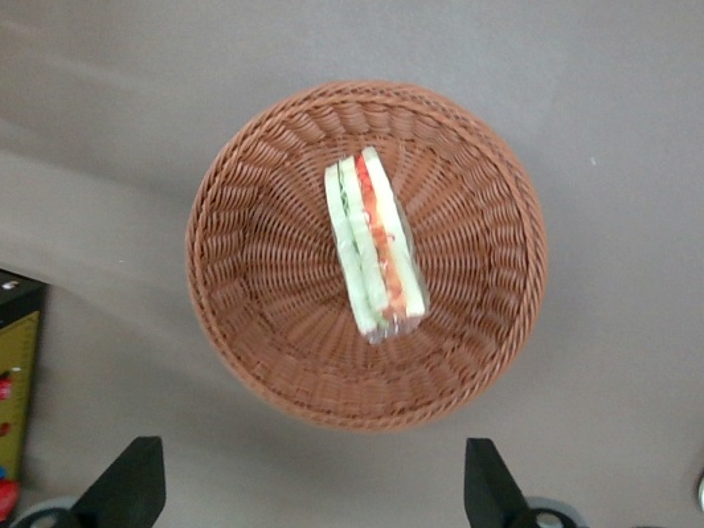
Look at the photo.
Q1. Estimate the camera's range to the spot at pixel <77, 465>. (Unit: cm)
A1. Depth: 54.6cm.

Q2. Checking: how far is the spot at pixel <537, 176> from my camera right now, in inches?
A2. About 17.4in from the camera.

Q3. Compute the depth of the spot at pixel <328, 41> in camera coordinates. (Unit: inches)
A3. Approximately 16.8in.

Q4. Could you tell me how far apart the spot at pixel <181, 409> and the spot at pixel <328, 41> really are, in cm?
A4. approx 37.9cm

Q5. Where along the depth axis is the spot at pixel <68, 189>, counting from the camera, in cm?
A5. The spot at pixel <68, 189> sits about 47.2cm away.

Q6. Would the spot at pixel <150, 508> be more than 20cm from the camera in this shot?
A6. nope

